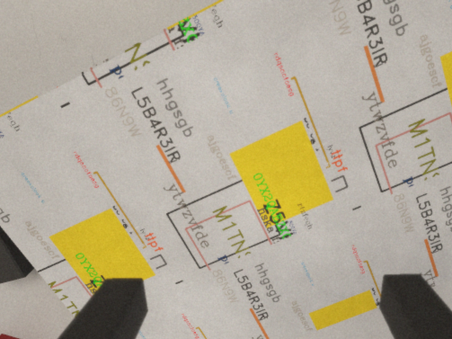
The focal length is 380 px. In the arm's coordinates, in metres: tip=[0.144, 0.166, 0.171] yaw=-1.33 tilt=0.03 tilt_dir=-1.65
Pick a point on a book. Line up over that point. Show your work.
Book: at (270, 169)
Going straight down, the gripper lands at: (256, 185)
Gap right in the image ≈ 0.006 m
Gap up in the image ≈ 0.008 m
Image right, in the arm's axes = (cos(yaw), sin(yaw)) = (cos(-1.33), sin(-1.33)) = (0.238, -0.971)
Image up, in the arm's axes = (-sin(yaw), cos(yaw)) = (0.971, 0.238)
Move = gap right × image right + gap up × image up = 0.006 × (0.238, -0.971) + 0.008 × (0.971, 0.238) = (0.009, -0.004) m
Goal = tip + move = (0.144, 0.166) + (0.009, -0.004) = (0.153, 0.162) m
Length of the move = √(0.009² + (-0.004)²) = 0.010 m
Already lined up (within 0.02 m)? 0.010 < 0.02, so yes
